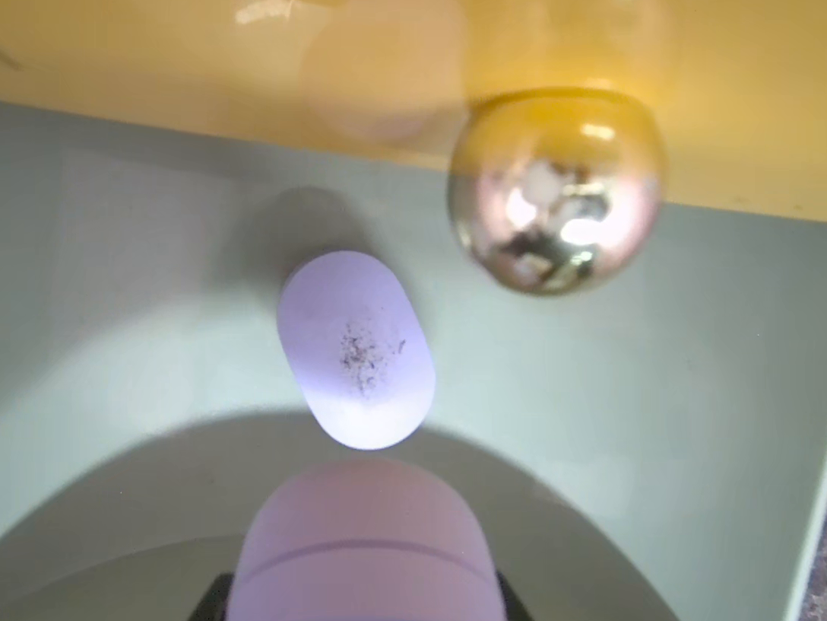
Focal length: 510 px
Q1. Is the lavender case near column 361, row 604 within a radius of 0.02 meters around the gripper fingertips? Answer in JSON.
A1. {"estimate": false}

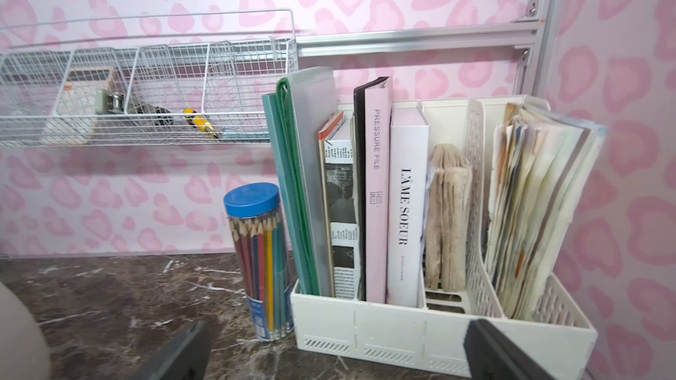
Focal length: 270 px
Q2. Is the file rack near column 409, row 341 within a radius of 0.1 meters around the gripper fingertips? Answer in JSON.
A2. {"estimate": false}

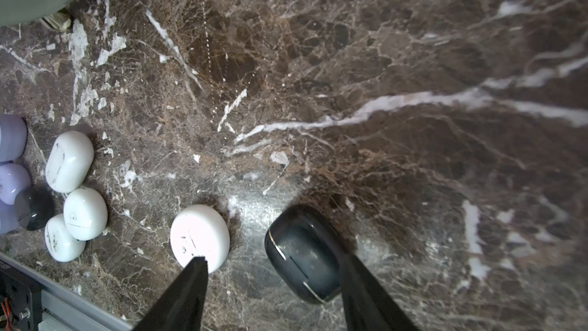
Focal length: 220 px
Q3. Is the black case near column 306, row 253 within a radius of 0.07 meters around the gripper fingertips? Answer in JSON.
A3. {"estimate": true}

